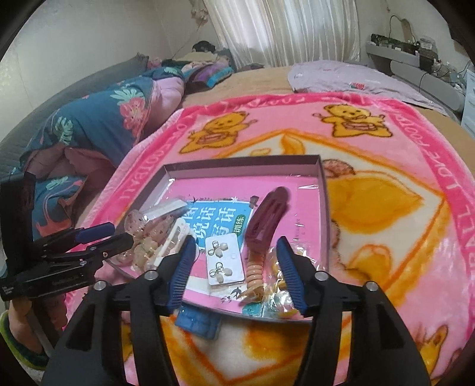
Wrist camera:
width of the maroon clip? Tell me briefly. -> 3.3 cm wide.
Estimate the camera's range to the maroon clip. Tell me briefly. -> Roughly 21.2 cm.
